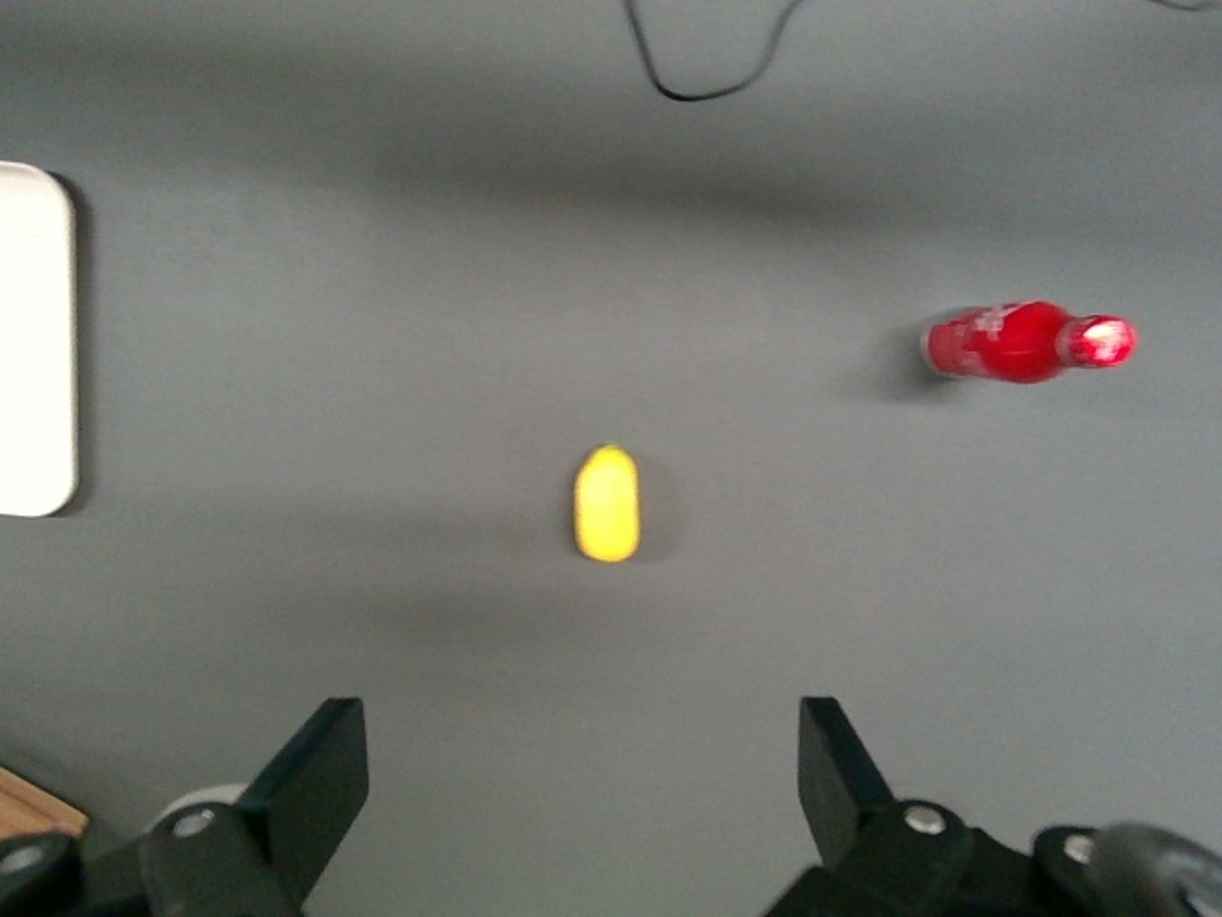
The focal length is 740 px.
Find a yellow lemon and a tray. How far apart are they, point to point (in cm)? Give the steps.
Yellow lemon: pixel (606, 505), depth ≈ 53.1 cm
Tray: pixel (37, 341), depth ≈ 55.9 cm
Difference in the image plane ≈ 45.5 cm
Depth difference = 55.9 - 53.1 = 2.8 cm
Distance = √(difference in the image plane² + depth difference²) = √(45.5² + 2.8²) = 45.6 cm
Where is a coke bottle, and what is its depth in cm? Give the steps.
Pixel: (1020, 341)
Opposite edges: (1029, 302), (1029, 383)
Span in pixels = 383 - 302 = 81 px
True span ≈ 4.8 cm
Distance = focal length × true span / span in pixels = 740 × 4.8 / 81 = 43.9 cm
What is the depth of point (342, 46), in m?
0.529
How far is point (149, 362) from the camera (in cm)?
56.2
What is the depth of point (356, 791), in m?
0.137
